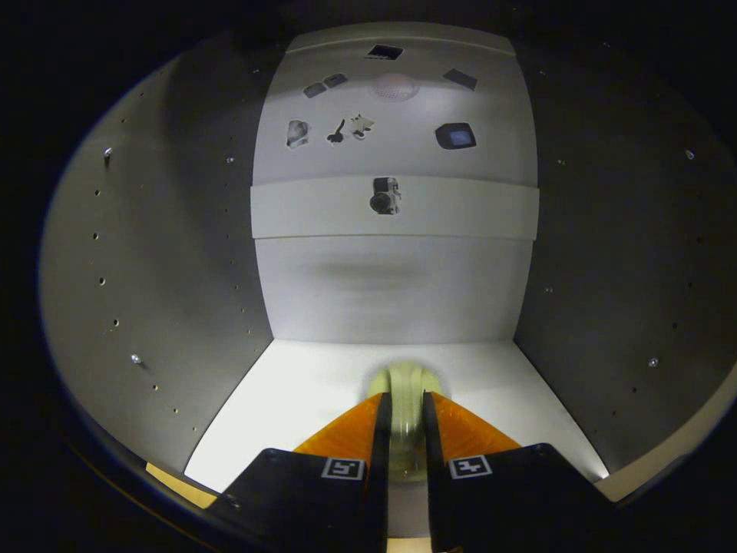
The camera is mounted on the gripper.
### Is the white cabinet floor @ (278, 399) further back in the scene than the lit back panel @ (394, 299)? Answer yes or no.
no

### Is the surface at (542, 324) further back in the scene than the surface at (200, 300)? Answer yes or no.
yes

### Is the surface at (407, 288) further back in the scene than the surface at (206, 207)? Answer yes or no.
yes

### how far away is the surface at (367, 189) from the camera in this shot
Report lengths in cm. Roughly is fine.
26

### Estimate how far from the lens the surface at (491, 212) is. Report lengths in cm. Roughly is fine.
25

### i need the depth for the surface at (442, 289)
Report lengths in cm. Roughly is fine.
29

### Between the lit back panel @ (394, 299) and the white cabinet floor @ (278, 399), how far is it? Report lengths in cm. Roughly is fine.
19

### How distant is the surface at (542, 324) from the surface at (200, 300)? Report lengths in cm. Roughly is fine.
36

